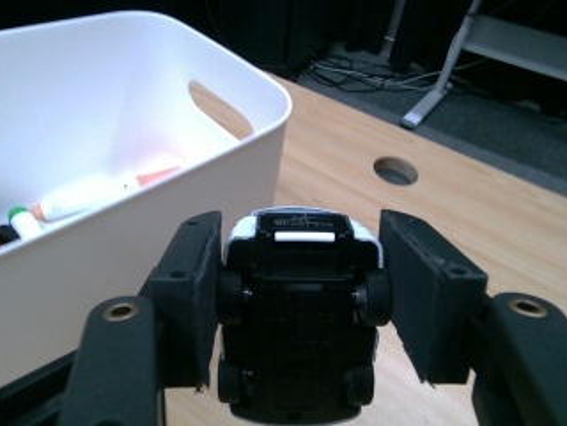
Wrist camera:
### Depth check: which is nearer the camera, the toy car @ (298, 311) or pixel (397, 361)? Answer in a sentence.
It's the toy car @ (298, 311).

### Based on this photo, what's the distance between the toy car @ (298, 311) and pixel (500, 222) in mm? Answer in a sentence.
It comes to 369 mm.

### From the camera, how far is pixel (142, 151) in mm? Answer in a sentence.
Its depth is about 354 mm.

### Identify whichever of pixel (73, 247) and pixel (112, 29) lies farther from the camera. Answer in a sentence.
Pixel (112, 29), it's more distant.

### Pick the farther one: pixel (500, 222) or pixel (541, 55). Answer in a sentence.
Pixel (541, 55) is farther.

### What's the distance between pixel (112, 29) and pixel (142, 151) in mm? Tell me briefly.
Best guess: 109 mm.

